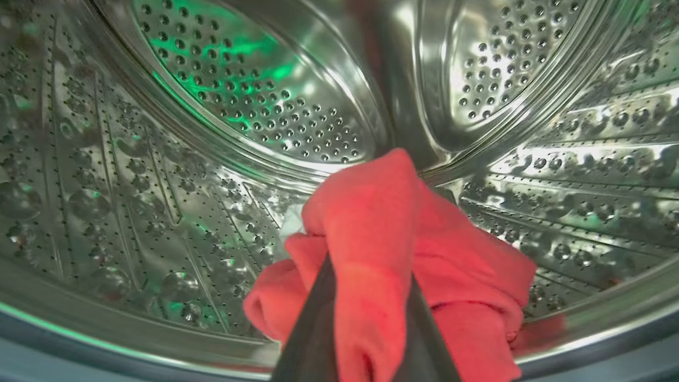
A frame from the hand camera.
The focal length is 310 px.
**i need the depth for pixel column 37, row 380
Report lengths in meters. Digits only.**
0.131

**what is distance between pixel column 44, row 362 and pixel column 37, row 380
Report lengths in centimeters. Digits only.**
0.8

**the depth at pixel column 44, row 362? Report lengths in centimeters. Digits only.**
13.7

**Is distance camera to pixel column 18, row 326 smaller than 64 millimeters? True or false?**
false

